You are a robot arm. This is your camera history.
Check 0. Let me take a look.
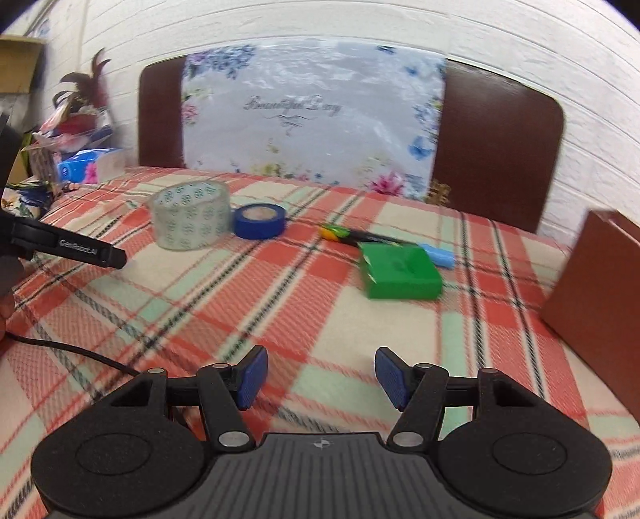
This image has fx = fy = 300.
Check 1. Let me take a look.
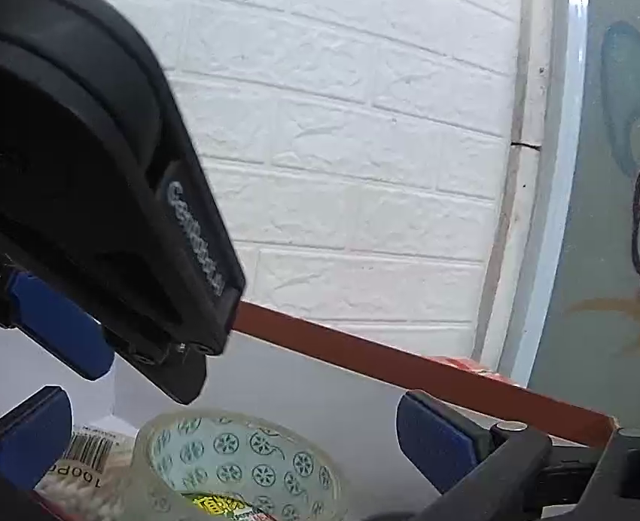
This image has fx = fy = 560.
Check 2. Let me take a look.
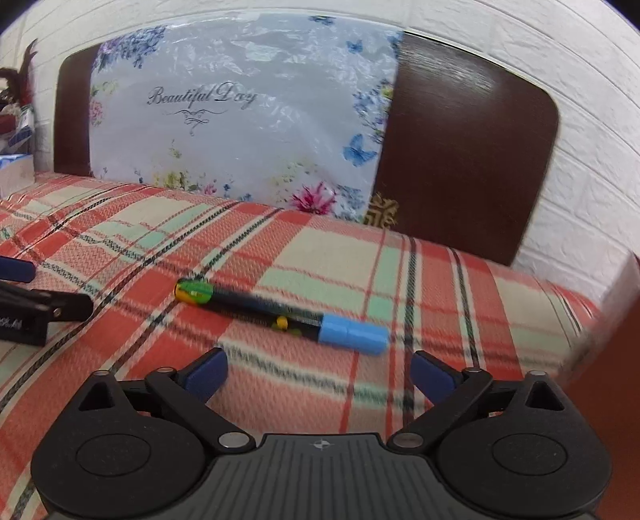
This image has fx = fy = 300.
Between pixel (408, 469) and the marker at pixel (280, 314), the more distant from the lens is the marker at pixel (280, 314).
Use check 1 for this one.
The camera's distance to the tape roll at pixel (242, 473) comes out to 25.3 cm.
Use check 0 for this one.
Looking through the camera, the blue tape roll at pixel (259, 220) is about 28.1 cm away.
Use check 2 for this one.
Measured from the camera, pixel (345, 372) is 16.0 cm away.
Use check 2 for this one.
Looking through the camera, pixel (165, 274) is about 19.7 cm away.
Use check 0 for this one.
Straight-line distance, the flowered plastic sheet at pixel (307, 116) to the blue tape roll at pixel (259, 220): 26.0 cm.
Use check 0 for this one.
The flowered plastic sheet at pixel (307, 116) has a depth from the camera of 42.9 cm.
